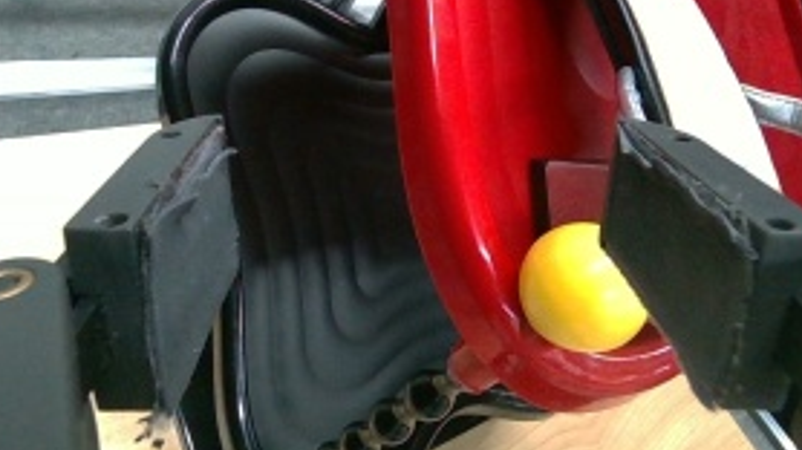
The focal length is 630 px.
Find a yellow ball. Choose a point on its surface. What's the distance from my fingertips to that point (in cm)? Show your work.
Where the fingertips would meet: pixel (437, 206), depth ≈ 11.2 cm
Yellow ball: pixel (587, 312), depth ≈ 14.5 cm
Forward = object depth − fingertip depth = 14.5 − 11.2 = 3.3 cm
Right of the fingertips ≈ 3.8 cm
Down from the fingertips ≈ 2.7 cm
Straight-line distance = √(forward² + right² + down²) = √(3.3² + 3.8² + 2.7²) = 5.7 cm
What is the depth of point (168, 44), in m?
0.325
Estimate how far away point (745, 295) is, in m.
0.072
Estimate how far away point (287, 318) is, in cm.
35.2
